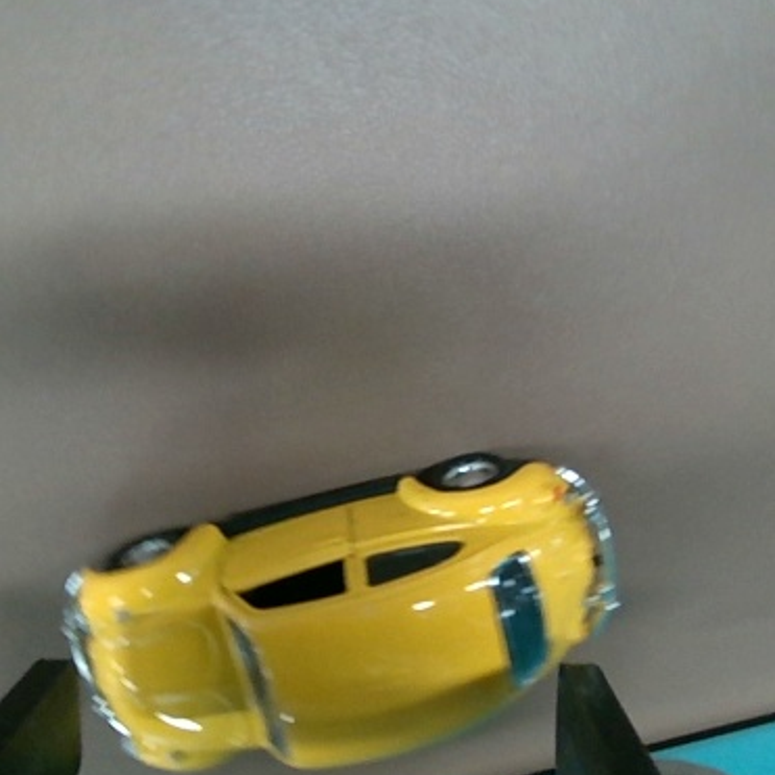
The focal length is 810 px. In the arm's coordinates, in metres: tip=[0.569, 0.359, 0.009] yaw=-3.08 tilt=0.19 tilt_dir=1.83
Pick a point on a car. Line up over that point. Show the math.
Car: at (339, 627)
Where the gripper would land: (321, 682)
Error right in the picture ~ 0.004 m
Error up in the picture ~ 0.023 m
Picture right, in the arm's axes = (cos(yaw), sin(yaw)) = (cos(-3.08), sin(-3.08)) = (-0.998, -0.062)
Picture up, in the arm's axes = (-sin(yaw), cos(yaw)) = (0.062, -0.998)
Move = error right * picture right + error up * picture up = 0.004 * (-0.998, -0.062) + 0.023 * (0.062, -0.998) = (-0.003, -0.023) m
Target = tip + move = (0.569, 0.359) + (-0.003, -0.023) = (0.566, 0.336) m
Distance to move = sqrt((-0.003)**2 + (-0.023)**2) = 0.023 m
Lined up before moving (within 0.02 m)? 0.023 >= 0.02, so no
